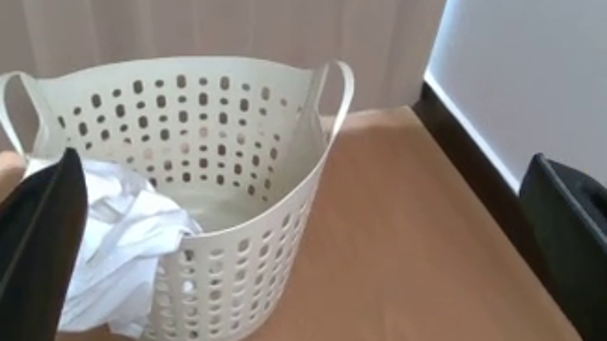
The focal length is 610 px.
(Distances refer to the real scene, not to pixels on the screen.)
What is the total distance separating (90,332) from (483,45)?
923mm

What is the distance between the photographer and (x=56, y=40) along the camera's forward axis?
3.407 feet

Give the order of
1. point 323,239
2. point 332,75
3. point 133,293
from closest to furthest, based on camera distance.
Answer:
point 133,293, point 332,75, point 323,239

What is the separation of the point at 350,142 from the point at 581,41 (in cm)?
53.2

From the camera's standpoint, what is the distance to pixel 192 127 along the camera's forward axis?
1042 mm

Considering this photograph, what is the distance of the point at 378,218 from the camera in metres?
1.198

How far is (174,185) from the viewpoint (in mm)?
1099

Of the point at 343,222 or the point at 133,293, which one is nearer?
the point at 133,293

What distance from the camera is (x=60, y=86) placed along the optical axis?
2.819ft

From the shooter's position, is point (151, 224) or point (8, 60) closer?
point (151, 224)

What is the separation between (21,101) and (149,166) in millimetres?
267

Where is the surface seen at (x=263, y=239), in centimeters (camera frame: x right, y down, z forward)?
(-5.0, 8.5, 72.4)

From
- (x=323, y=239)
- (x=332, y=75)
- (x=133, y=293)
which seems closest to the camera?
(x=133, y=293)

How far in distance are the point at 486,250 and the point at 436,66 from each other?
464 millimetres

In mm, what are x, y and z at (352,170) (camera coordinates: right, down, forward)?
(104, 2, 1316)

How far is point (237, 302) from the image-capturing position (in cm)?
81.5

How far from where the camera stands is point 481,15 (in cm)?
123.8

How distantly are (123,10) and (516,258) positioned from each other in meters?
0.852

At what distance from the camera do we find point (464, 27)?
1293mm

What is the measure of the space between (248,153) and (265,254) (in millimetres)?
338

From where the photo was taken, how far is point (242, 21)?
115.8cm

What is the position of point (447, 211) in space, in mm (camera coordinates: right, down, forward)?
(291, 86, 1242)
